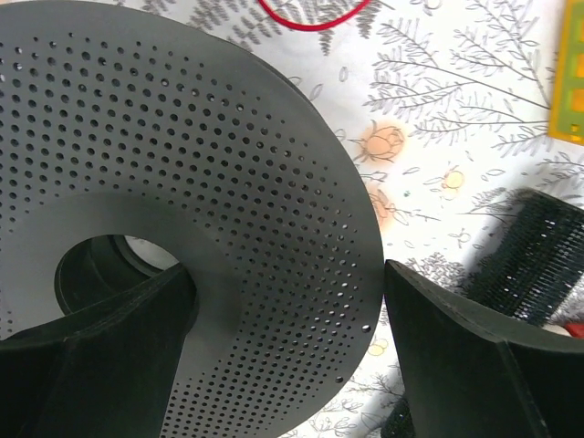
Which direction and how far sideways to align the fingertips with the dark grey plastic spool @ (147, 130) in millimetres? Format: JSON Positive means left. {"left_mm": 44}
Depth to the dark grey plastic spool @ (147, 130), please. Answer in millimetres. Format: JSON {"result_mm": 111}
